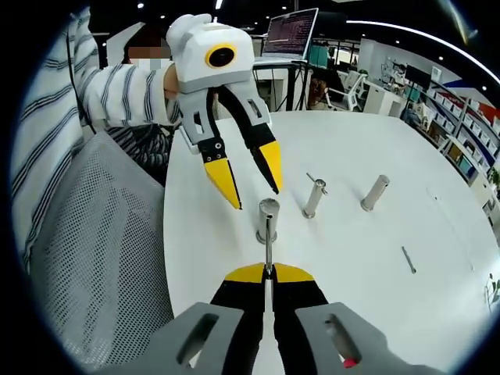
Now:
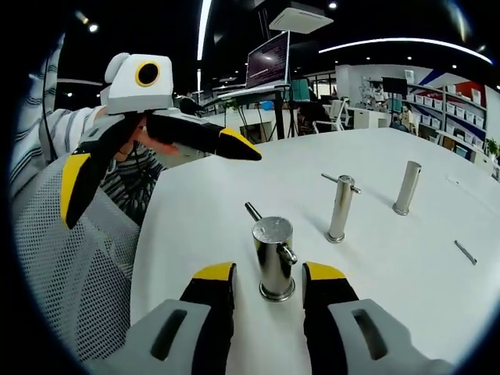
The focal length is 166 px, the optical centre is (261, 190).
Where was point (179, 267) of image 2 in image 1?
[201, 221]
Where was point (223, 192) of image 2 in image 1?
[233, 161]
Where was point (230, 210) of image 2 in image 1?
[239, 179]
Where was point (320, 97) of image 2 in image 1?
[339, 62]
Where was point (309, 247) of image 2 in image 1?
[289, 217]
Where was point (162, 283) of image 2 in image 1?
[188, 232]
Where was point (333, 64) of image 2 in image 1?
[359, 36]
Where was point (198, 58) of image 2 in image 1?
[216, 7]
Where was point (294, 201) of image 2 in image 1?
[286, 179]
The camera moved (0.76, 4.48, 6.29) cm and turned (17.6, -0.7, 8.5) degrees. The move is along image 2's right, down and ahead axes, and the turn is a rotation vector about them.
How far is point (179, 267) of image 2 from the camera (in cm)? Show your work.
In image 1: (201, 221)
Lens distortion: too large to triangulate
Estimated depth ≈ 12.8 cm
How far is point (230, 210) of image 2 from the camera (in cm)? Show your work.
In image 1: (239, 179)
Lens distortion: small
Without the rotation = (239, 179) rotated by (-17.6, 0.7, -8.5) degrees = (243, 234)
Parallax in y = 234 − 210 = 24 px
Pixels from centre = 234 − 190 = 44 px
Depth = (focal length × move down − pixels from centre × move ahead) / parallax = (166 × 4.48 − 44 × 6.29) / 24 = (743.68 − 276.76) / 24 = 466.92 / 24 = 19.5 cm
